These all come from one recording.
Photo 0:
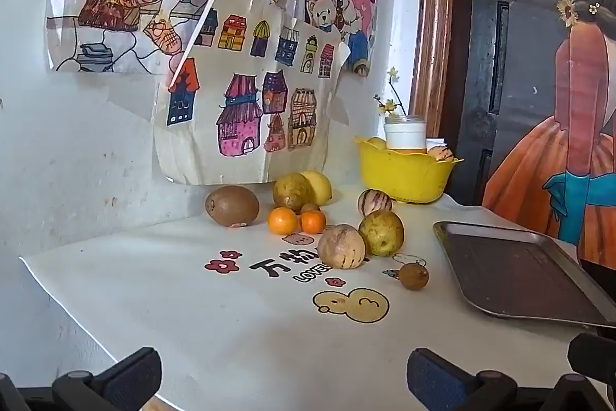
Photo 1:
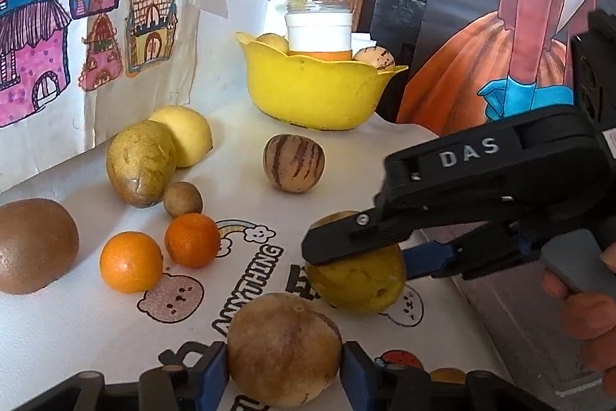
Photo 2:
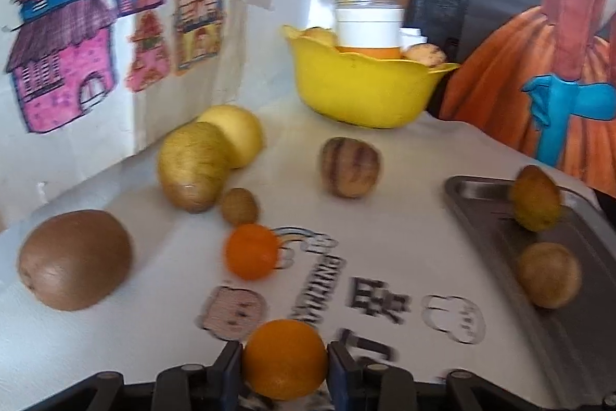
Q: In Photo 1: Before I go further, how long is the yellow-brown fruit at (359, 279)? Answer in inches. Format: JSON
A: {"value_in": 1.8}
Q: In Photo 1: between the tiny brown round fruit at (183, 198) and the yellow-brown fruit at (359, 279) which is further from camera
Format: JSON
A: {"value": "tiny brown round fruit"}
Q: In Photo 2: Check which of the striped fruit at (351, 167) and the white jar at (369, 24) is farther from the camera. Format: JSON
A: {"value": "white jar"}
